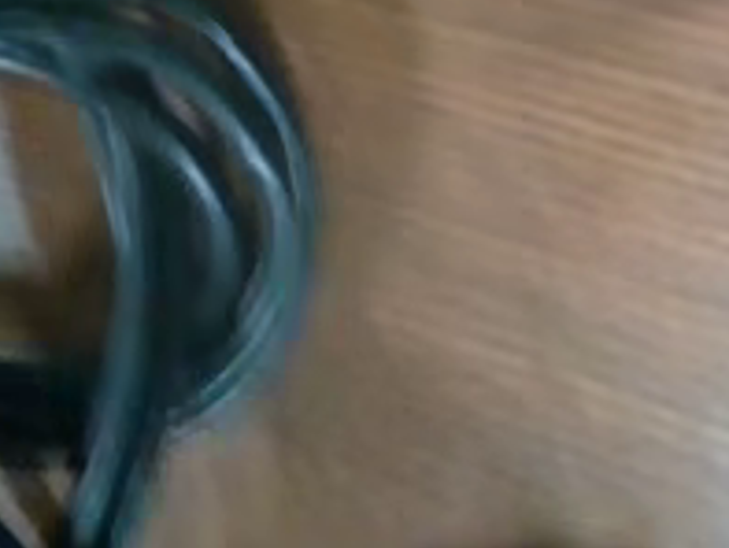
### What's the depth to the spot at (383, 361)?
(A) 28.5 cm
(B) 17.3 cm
(B) 17.3 cm

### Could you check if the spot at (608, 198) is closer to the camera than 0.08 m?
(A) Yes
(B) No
(B) No

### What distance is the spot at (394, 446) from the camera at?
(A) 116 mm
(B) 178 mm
(B) 178 mm

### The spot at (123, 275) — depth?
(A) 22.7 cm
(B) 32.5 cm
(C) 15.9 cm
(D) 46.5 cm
(C) 15.9 cm

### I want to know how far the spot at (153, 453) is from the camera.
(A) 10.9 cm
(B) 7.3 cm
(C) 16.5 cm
(C) 16.5 cm

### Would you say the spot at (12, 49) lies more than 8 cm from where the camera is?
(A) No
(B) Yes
(B) Yes

